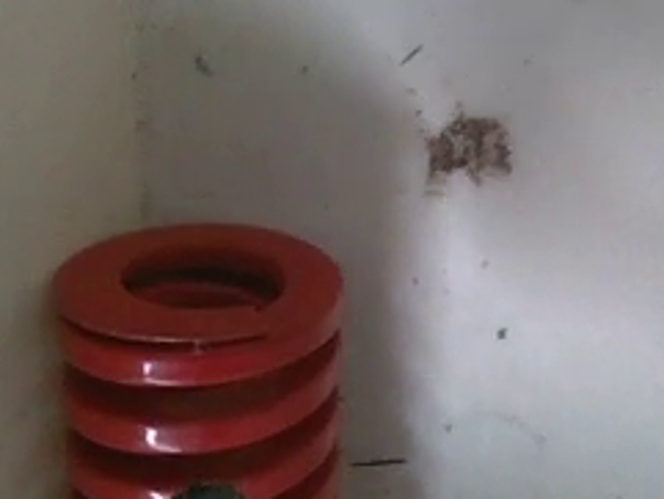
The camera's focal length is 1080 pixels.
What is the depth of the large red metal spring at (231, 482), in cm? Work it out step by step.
Actual span ≈ 2.7 cm
Edges: (73, 482), (337, 482)
Span in pixels = 337 − 73 = 264 px
Distance from the camera = focal length × actual span ÷ span in pixels = 1080 × 2.7 ÷ 264 = 11.0 cm
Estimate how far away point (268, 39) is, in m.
0.12
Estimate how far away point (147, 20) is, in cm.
12.1
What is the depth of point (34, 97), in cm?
10.3
